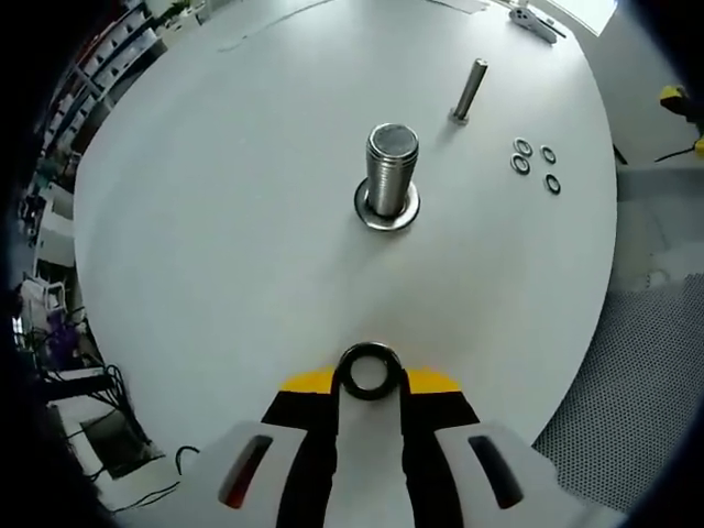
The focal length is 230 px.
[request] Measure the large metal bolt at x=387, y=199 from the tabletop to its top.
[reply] ~70 mm.
